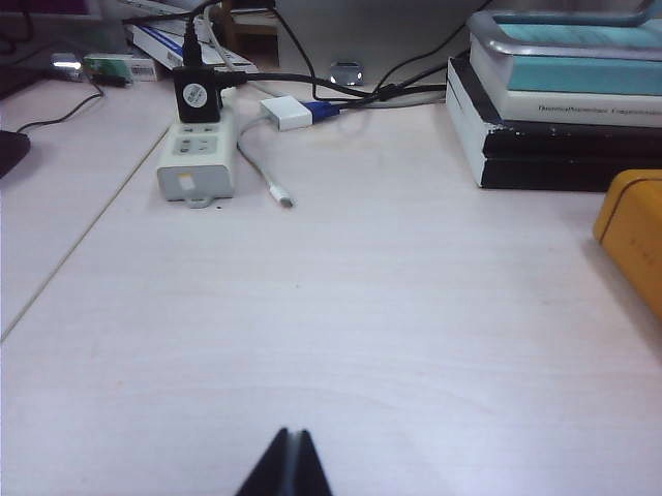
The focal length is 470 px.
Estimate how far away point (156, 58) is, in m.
0.594
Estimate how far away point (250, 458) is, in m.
0.219
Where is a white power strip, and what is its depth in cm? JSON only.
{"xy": [197, 160], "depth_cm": 37.6}
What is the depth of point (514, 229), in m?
0.362
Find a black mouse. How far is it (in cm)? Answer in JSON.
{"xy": [14, 144], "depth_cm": 43.6}
